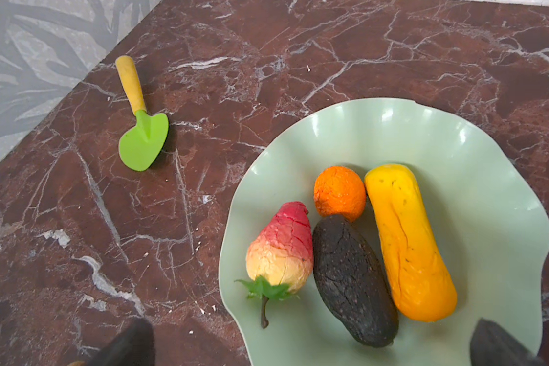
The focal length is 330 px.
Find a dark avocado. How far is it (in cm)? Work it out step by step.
Pixel: (348, 271)
Edges: (320, 294), (382, 272)
Apparent size = √((382 - 320)² + (294 - 272)²) = 66 px
Physical size ≈ 4.8 cm
Distance from the camera = focal length × physical size / apparent size = 330 × 4.8 / 66 = 24.0 cm
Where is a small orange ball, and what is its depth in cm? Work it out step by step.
Pixel: (339, 188)
Edges: (314, 187), (366, 197)
Apparent size = √((366 - 314)² + (197 - 187)²) = 53 px
Physical size ≈ 4.7 cm
Distance from the camera = focal length × physical size / apparent size = 330 × 4.7 / 53 = 29.3 cm
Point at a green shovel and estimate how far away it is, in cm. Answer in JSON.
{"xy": [143, 141], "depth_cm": 44.1}
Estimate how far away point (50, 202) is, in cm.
42.6
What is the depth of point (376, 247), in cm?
28.8
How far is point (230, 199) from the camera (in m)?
0.358
